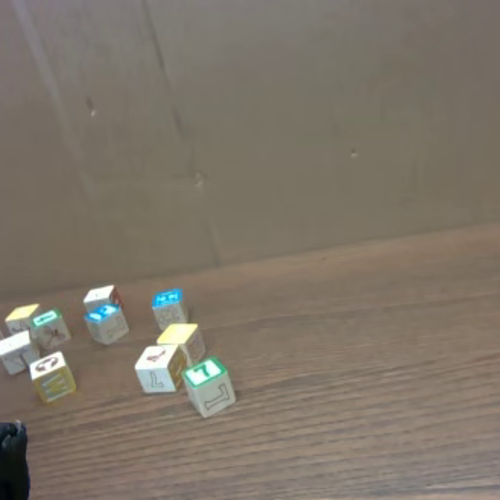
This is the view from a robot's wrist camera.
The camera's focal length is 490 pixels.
jaw tip to the white football cube at <161, 363> distance	0.34 m
axial distance tip to the pale wooden cube at <53, 380>	0.29 m
the pale wooden cube at <53, 380> left-right offset	0.22 m left
